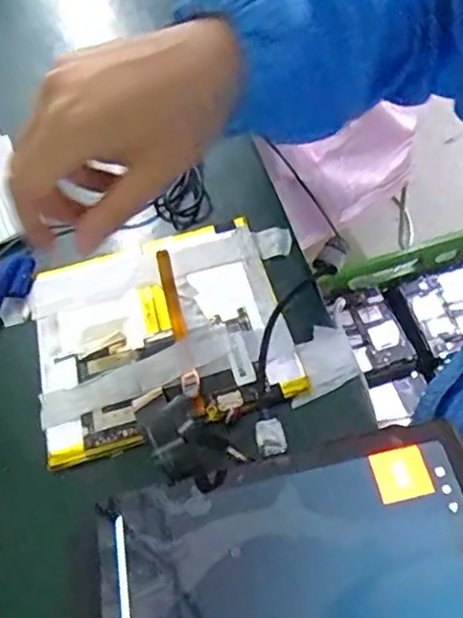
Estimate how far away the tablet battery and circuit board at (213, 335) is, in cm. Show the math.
Opposite edges: (41, 428), (348, 339)
Physical size ~ 16.9 cm
Size in the image = sqrt((348 - 41)**2 + (428 - 339)**2) = 320 px
Focal length ~ 640 px
Depth = focal length * physical size / size in the image = 640 * 16.9 / 320 = 33.8 cm
